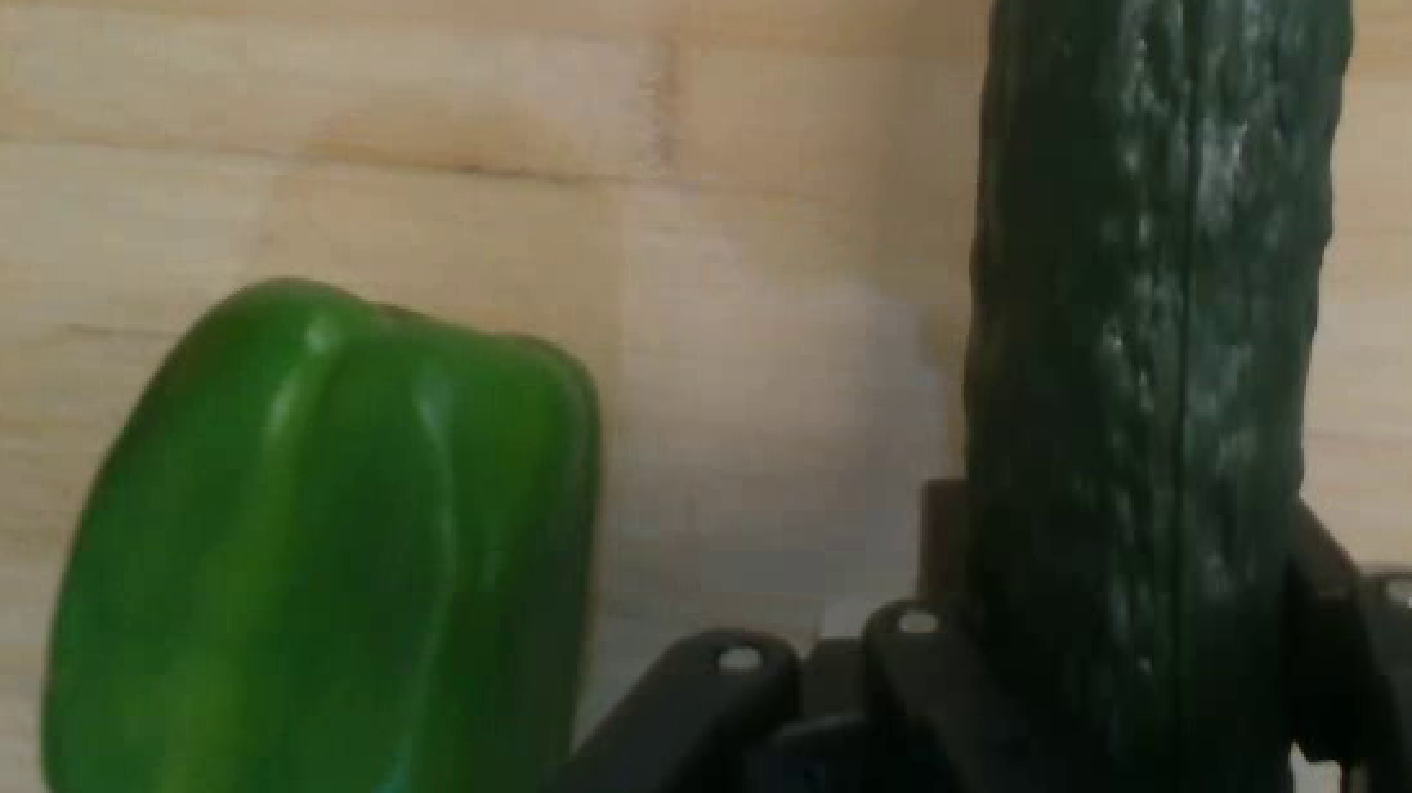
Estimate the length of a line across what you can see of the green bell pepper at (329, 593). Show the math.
Physical size ≈ 6.9 cm
Endpoints: (78, 530), (580, 656)
Size in pixels = sqrt((580 - 78)^2 + (656 - 530)^2) = 518 px
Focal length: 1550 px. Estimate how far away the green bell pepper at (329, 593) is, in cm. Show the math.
Depth = focal length * physical size / size in pixels = 1550 * 6.9 / 518 = 20.6 cm
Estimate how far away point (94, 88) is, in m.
0.274
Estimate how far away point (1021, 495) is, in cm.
15.3
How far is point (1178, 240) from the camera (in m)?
0.145
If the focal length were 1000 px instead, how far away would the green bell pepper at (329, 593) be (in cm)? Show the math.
Depth = focal length * physical size / size in pixels = 1000 * 6.9 / 518 = 13.3 cm
